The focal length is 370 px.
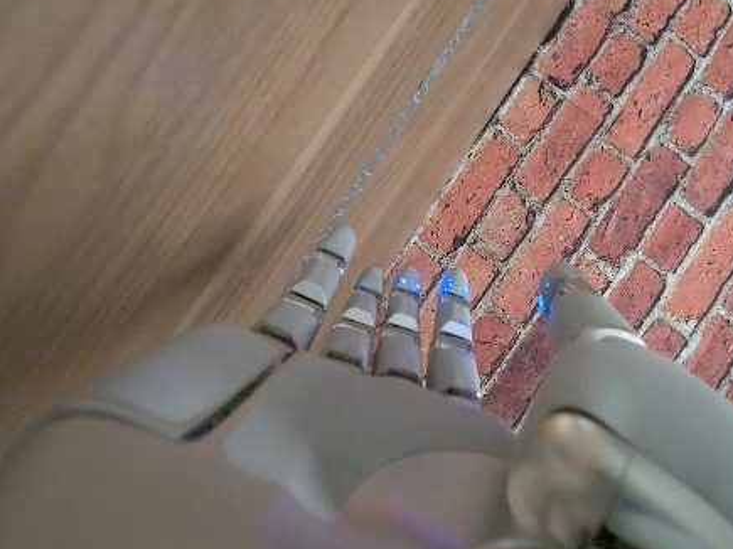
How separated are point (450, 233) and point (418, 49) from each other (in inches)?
12.13

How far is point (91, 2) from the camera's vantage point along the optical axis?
0.358ft

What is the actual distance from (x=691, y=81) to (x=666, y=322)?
1.113 feet

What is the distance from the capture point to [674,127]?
486mm

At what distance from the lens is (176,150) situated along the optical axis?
153 mm

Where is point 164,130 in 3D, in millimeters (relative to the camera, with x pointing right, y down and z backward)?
(-66, -45, -145)

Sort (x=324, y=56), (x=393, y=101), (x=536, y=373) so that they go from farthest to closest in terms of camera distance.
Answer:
(x=536, y=373)
(x=393, y=101)
(x=324, y=56)

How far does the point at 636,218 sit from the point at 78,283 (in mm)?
594

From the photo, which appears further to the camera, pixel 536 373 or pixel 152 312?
pixel 536 373

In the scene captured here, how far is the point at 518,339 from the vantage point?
49.9 cm

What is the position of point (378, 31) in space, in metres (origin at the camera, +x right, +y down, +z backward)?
(0.008, -0.120, -0.207)

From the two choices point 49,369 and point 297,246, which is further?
point 297,246

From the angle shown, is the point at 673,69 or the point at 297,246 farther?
the point at 673,69

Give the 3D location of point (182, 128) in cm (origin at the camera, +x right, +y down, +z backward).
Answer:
(-6.3, -4.7, -15.0)

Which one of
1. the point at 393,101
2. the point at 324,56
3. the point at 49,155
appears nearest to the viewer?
the point at 49,155

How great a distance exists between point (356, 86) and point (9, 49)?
0.15 metres

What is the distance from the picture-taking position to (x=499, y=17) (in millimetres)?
341

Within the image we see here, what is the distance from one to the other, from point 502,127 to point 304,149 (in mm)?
426

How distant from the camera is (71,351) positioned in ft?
0.56

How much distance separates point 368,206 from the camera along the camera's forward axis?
34.0cm

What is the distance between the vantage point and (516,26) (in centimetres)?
40.0

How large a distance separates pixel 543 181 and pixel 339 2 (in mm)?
436

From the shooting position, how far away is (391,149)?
312mm
